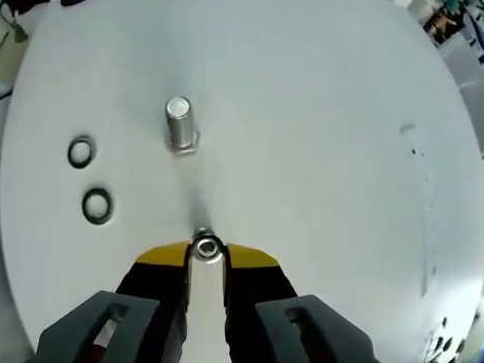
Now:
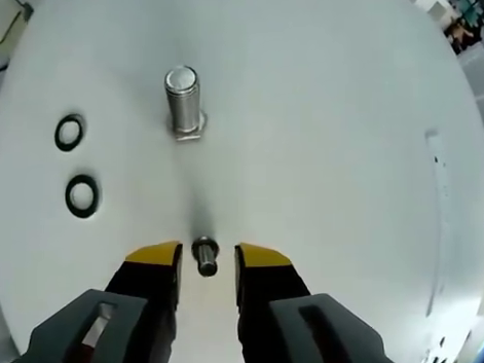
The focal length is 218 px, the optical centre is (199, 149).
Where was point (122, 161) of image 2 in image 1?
[131, 175]
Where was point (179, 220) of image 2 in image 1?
[183, 222]
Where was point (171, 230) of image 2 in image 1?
[177, 231]
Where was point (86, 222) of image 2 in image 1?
[102, 228]
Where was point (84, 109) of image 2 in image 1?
[93, 131]
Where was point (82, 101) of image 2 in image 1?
[89, 123]
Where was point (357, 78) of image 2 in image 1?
[332, 85]
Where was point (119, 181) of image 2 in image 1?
[129, 192]
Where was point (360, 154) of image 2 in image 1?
[337, 153]
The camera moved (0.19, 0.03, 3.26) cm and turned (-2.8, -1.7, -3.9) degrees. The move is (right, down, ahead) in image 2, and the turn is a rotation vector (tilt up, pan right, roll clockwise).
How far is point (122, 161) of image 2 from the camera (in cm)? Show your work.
Match in image 1: (131, 175)
Lens distortion: small
Without the rotation = (131, 175) rotated by (2.8, 1.7, 3.9) degrees = (137, 160)
Shift in x = 137 - 122 = 15 px
Pixels from centre = 137 - 199 = -62 px
Depth = (focal length * move right - pixels from centre * move ahead) / shift = (218 * 0.19 - (-62) * 3.26) / 15 = (41.42 - (-202.12)) / 15 = 243.54 / 15 = 16.2 cm
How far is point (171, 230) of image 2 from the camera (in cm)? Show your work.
Match in image 1: (177, 231)
Lens distortion: too large to triangulate
Estimated depth ~ 15.3 cm
